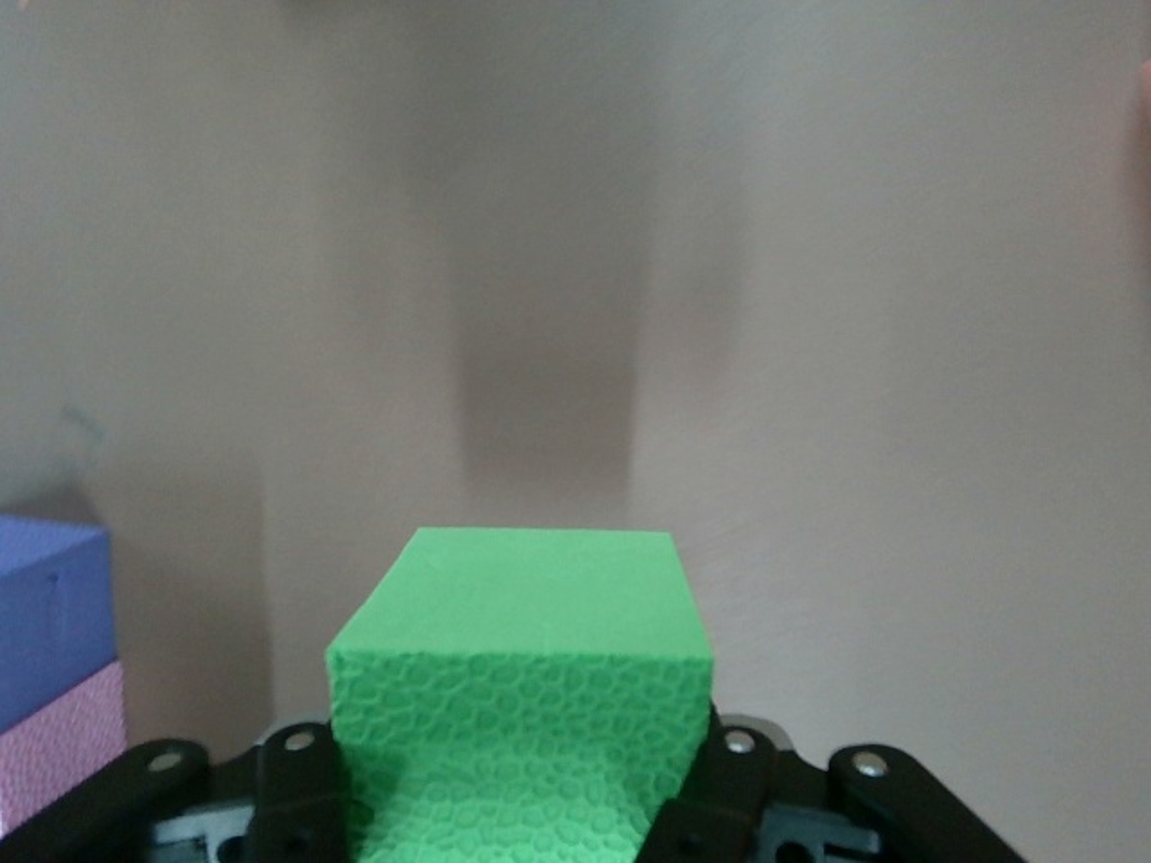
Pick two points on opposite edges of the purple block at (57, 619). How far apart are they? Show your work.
Physical span ≈ 6.9 cm
Edge pixels: (57, 524), (57, 698)
Apparent span = 698 - 524 = 174 px
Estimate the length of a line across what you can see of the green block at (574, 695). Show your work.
Physical span ≈ 6.0 cm
Edge pixels: (333, 695), (709, 695)
Apparent span = 709 - 333 = 376 px
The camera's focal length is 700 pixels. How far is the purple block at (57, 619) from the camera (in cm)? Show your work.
Distance from the camera = focal length × physical span / apparent span = 700 × 6.9 / 174 = 27.8 cm
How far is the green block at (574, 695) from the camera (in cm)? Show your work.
Distance from the camera = focal length × physical span / apparent span = 700 × 6.0 / 376 = 11.2 cm
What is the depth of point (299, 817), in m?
0.089
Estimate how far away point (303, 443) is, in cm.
27.2
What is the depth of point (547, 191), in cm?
24.5
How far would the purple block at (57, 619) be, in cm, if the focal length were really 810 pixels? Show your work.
Distance from the camera = focal length × physical span / apparent span = 810 × 6.9 / 174 = 32.1 cm
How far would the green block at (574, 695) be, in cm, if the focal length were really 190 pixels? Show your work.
Distance from the camera = focal length × physical span / apparent span = 190 × 6.0 / 376 = 3.0 cm
